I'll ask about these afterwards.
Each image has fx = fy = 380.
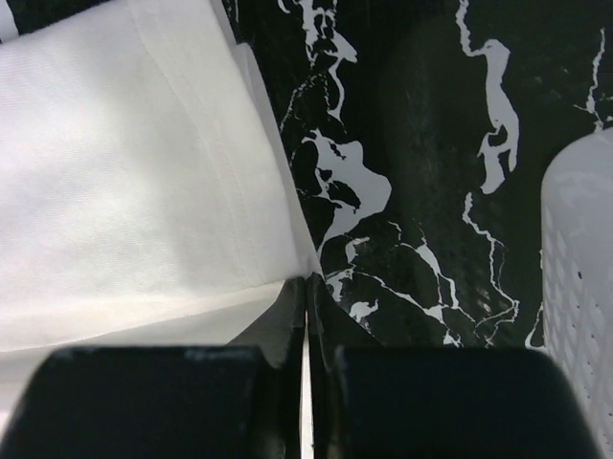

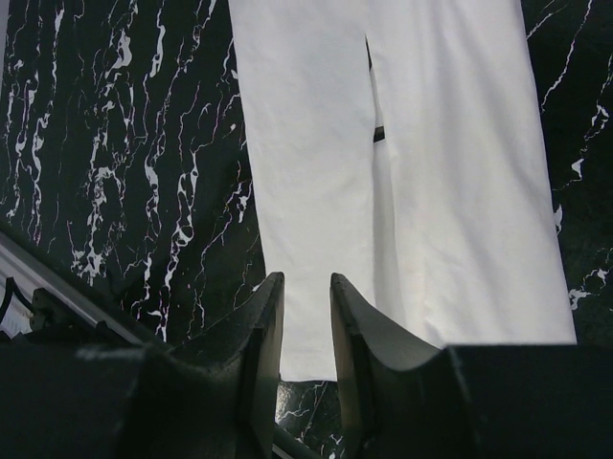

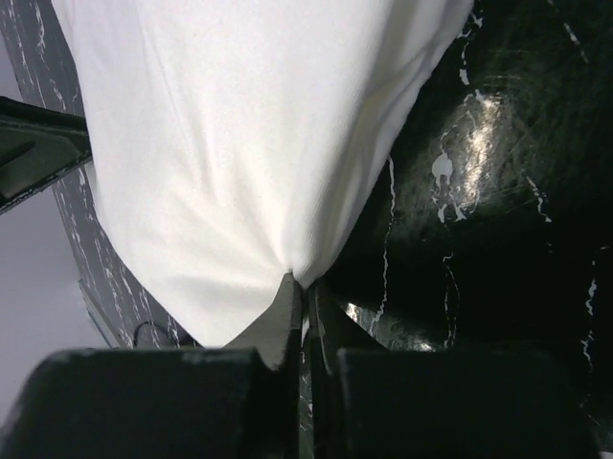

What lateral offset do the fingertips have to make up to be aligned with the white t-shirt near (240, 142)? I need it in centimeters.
Maybe 2.4cm to the left.

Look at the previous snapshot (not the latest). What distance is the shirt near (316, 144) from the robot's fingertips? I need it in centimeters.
That's about 19.1cm.

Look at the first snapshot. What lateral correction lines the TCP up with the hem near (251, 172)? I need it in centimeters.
Around 1.9cm to the left.

